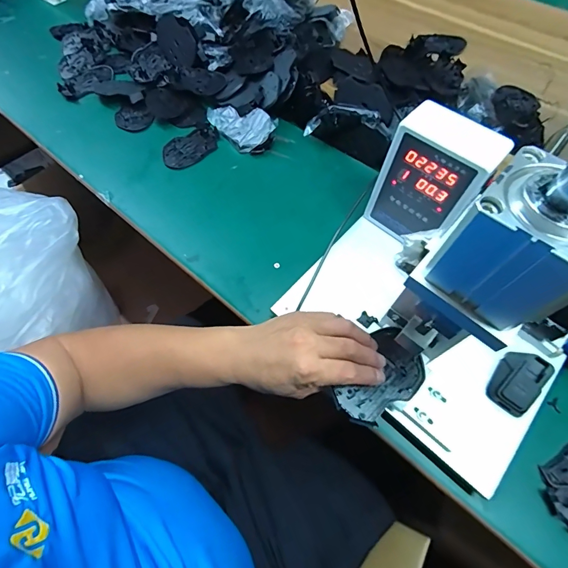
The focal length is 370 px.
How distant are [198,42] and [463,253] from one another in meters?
0.71

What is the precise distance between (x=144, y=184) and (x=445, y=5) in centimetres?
86.3

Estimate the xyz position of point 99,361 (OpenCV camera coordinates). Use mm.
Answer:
(-212, 86, 416)

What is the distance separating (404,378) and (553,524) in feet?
0.69

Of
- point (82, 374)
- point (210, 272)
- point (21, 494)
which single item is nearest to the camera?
point (21, 494)

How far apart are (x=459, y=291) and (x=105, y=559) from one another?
0.32 m

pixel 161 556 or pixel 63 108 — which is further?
pixel 63 108

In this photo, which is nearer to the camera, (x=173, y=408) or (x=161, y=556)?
(x=161, y=556)

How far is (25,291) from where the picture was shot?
69.7 cm

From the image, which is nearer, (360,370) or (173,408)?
(360,370)

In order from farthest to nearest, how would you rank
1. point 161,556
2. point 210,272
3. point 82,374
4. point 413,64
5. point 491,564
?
point 413,64
point 491,564
point 210,272
point 82,374
point 161,556

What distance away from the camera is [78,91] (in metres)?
0.70

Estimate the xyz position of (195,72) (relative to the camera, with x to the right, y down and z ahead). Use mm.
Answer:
(-180, -429, 697)

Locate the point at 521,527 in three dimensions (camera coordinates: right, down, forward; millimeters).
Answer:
(243, 249, 441)

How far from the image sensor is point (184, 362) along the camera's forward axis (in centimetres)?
41.5

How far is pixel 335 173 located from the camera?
62.9 centimetres

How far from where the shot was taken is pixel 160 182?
61.4 cm

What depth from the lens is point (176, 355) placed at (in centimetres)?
41.9

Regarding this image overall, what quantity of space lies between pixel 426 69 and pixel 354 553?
0.83 meters

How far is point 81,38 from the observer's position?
750 millimetres

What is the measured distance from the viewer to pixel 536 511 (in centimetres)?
45.0

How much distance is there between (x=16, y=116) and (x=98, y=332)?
53.3 cm

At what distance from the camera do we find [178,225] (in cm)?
58.2
